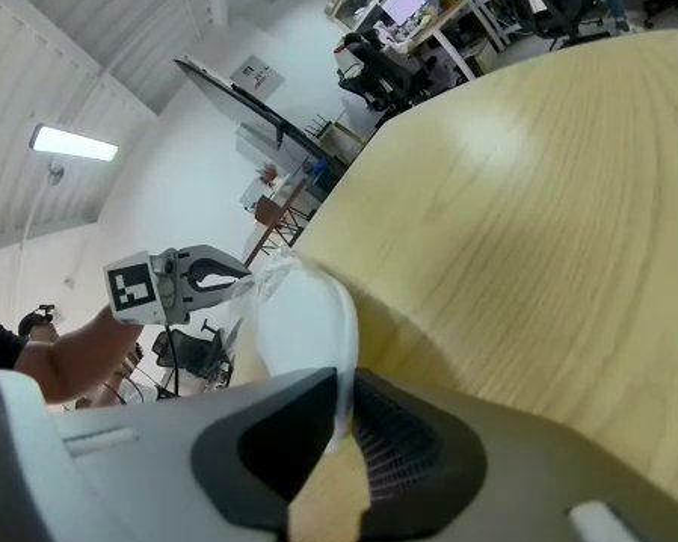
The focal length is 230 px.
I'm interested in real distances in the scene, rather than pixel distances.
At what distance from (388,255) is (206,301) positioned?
250 mm

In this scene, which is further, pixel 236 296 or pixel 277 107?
pixel 277 107

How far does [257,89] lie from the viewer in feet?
7.520

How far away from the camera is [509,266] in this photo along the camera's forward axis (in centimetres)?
10.8

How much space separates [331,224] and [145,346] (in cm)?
375.0

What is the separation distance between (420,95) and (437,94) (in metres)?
0.301

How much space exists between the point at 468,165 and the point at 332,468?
0.259m

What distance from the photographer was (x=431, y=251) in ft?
0.543

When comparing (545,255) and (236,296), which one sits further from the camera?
(236,296)

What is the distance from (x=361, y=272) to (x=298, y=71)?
3.397 m

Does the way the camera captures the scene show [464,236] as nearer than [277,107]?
Yes

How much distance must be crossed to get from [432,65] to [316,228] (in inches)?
93.13

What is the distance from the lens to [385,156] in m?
0.354

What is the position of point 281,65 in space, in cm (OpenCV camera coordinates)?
(-77.2, -262.8, 226.9)

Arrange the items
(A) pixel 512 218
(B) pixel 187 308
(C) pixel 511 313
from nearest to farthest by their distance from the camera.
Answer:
(C) pixel 511 313 < (A) pixel 512 218 < (B) pixel 187 308

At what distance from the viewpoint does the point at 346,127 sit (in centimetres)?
279.7

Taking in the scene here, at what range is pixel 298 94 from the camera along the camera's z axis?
2.453m

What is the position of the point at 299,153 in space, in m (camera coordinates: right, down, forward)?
(-0.374, -1.094, 1.963)

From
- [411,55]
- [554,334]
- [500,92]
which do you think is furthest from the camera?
[411,55]

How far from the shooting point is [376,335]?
0.551 ft

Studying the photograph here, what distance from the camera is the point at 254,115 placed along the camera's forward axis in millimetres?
1085

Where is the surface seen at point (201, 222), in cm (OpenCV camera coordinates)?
(-178.8, -60.7, 269.3)

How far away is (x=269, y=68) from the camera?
2.240 metres
